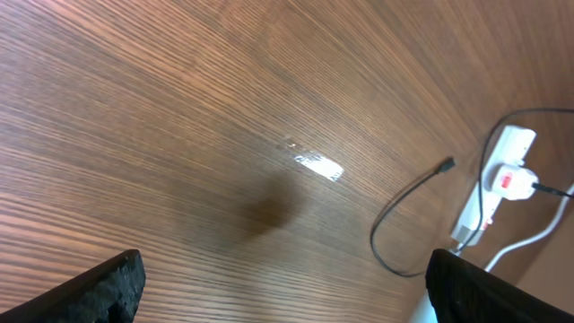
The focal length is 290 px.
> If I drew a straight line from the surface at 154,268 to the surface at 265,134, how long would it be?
0.16 m
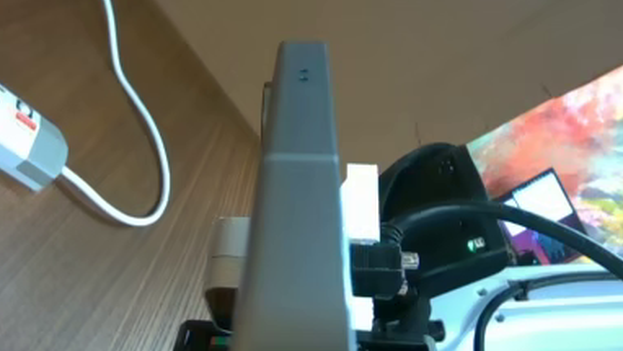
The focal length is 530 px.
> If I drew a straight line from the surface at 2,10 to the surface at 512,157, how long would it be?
2.38 m
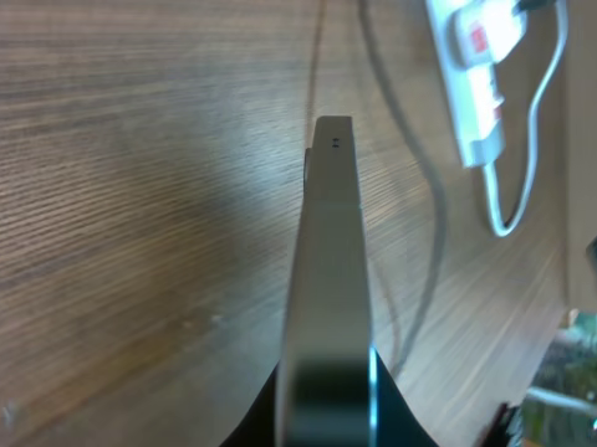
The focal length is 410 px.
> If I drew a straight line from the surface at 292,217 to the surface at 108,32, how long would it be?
0.12 m
